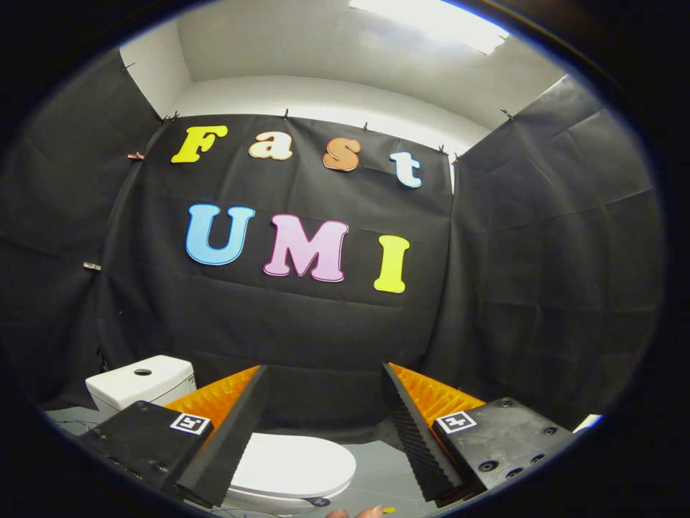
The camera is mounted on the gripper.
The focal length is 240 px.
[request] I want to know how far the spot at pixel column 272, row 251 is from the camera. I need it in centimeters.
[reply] Looks like 96.2 cm.
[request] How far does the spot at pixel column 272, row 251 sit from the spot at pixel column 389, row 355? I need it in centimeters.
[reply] 77.4 cm or so.
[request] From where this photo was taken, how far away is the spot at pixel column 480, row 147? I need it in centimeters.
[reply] About 103.1 cm.
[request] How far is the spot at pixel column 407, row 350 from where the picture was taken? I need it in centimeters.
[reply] 105.9 cm, roughly.
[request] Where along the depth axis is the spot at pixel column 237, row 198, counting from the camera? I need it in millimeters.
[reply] Looks like 964 mm.
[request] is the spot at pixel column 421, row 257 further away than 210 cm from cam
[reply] no
